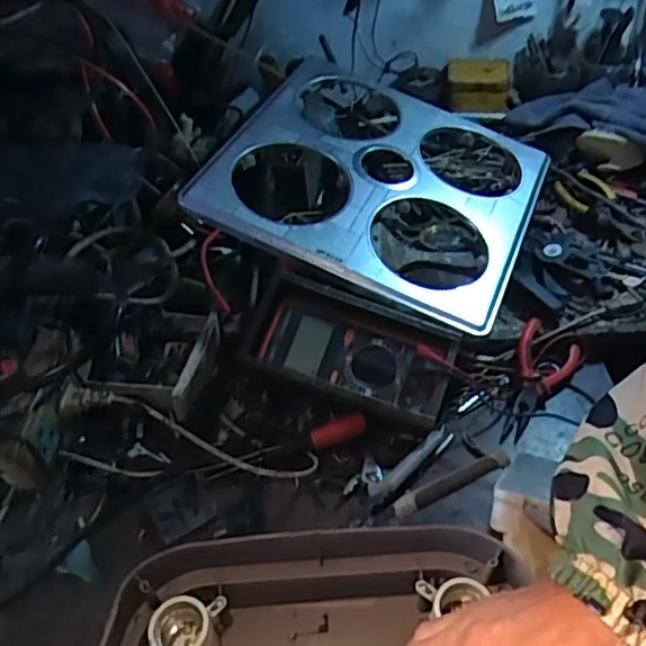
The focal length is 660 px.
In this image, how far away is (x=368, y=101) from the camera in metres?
1.052

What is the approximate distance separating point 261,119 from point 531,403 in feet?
1.572

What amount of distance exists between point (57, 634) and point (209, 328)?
1.113ft

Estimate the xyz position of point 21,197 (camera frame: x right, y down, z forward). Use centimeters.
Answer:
(-40.4, -16.8, 88.1)

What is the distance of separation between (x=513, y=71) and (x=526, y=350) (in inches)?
24.12

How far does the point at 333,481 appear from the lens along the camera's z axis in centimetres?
62.1

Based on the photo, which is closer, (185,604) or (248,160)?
(185,604)

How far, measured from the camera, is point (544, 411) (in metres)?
0.683

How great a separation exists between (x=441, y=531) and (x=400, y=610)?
6.8 centimetres

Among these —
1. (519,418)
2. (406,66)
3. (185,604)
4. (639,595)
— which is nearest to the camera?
(639,595)

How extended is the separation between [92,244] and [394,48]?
2.000 ft

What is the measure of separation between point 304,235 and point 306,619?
392 mm

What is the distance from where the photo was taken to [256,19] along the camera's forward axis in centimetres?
112.8

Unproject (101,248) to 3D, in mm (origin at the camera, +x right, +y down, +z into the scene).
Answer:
(-260, -88, 773)

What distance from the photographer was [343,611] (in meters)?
0.431

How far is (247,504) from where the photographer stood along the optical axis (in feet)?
1.930

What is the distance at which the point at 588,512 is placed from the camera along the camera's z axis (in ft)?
1.072

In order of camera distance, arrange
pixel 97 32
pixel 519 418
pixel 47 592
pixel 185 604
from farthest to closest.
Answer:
pixel 97 32 → pixel 519 418 → pixel 47 592 → pixel 185 604

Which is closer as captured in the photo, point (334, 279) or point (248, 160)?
point (334, 279)

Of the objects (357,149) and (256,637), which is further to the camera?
(357,149)

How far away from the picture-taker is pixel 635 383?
0.376 metres

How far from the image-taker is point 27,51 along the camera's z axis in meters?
0.835

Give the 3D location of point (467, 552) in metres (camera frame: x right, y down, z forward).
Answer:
(0.092, 0.145, 0.416)
